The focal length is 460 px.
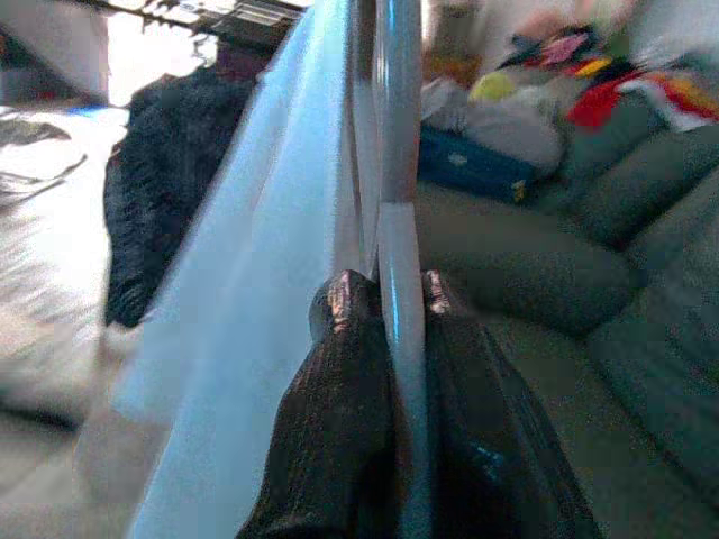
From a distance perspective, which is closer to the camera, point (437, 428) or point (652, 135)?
point (437, 428)

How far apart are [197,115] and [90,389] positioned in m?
0.705

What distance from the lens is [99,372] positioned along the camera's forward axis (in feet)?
3.511

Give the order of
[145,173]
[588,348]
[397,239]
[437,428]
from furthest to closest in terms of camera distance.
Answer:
1. [588,348]
2. [145,173]
3. [397,239]
4. [437,428]

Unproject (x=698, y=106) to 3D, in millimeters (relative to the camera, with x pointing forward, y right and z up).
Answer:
(958, 730, 333)

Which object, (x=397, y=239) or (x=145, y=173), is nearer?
(x=397, y=239)

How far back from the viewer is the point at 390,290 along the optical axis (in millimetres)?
77

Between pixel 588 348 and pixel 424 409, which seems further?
pixel 588 348

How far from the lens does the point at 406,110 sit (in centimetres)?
8.0

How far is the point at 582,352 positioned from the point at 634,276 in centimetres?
18.8

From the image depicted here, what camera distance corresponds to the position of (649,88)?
1.015 meters

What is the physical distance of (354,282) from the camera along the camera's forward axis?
0.084 meters

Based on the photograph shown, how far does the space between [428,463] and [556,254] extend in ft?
2.981

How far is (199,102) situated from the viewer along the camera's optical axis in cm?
70.0

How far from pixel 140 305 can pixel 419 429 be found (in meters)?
0.744

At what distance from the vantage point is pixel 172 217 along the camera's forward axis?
2.353 feet

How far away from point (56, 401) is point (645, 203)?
1.352 meters

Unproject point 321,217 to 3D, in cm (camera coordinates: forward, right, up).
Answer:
(12.7, -1.0, 1.3)

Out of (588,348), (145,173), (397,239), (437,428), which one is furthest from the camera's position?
(588,348)

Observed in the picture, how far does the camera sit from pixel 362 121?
132mm

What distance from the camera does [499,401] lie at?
0.061 m

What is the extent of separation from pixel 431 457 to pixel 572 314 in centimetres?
92.9

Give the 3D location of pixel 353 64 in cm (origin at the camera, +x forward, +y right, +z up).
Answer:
(13.9, -0.1, 6.1)
